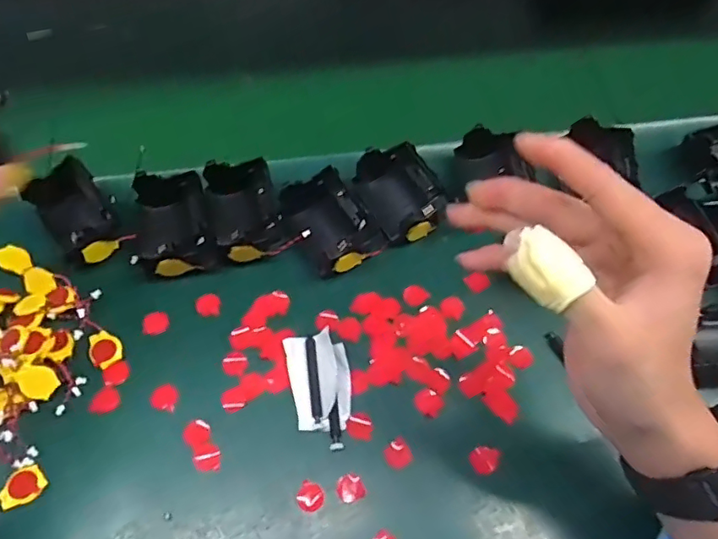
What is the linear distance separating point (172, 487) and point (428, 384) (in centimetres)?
16.8

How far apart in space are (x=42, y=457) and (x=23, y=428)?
0.070 feet

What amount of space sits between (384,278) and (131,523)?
0.729ft

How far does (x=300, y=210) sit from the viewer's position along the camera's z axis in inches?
16.59

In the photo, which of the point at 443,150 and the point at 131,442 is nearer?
the point at 131,442

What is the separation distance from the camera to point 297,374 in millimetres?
361

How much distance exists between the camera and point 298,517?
322mm

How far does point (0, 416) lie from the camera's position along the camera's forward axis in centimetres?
33.2

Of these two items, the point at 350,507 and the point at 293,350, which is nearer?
the point at 350,507

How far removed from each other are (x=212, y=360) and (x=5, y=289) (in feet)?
0.491

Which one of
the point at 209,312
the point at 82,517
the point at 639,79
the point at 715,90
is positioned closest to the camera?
the point at 82,517

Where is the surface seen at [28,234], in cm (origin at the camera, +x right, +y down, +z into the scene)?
(-23.8, -2.5, 40.0)

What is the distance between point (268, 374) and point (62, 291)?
0.500 ft

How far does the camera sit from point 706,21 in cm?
76.6

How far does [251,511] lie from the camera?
32.2 cm

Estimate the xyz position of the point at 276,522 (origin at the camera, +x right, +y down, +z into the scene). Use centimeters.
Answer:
(-4.7, 14.6, 31.9)

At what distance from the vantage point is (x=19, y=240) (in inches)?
15.64

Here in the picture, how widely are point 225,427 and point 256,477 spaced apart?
0.122 feet

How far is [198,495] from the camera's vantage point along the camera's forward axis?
325 mm

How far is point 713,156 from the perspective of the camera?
0.429m

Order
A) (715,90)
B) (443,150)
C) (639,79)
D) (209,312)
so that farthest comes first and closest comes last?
(639,79) > (715,90) > (443,150) > (209,312)

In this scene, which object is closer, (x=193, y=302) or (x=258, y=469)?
(x=258, y=469)

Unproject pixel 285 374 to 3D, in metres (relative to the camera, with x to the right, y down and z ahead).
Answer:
(-0.048, 0.069, 0.362)
